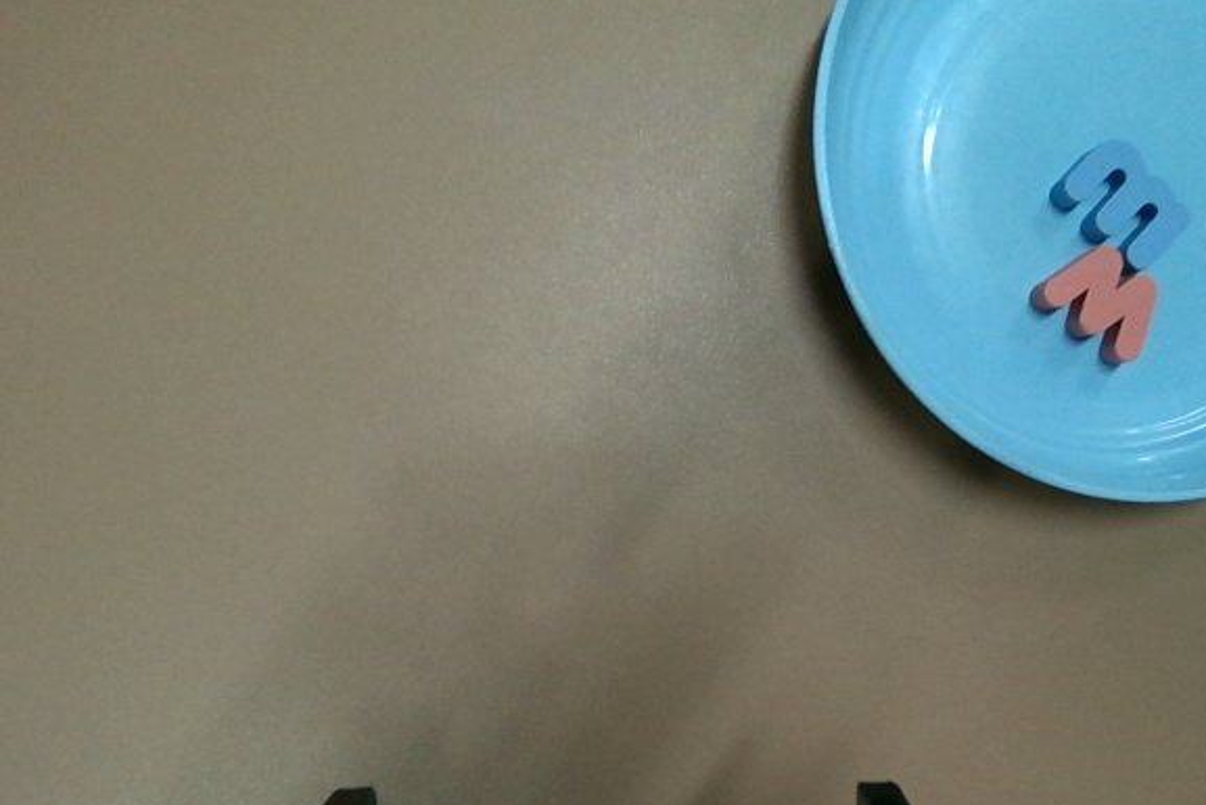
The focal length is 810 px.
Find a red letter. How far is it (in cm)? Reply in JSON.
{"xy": [1108, 304], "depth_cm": 23.6}
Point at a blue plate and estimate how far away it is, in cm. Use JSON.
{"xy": [958, 101], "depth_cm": 23.8}
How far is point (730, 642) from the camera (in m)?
0.246
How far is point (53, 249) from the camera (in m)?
0.223
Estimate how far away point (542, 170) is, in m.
0.233
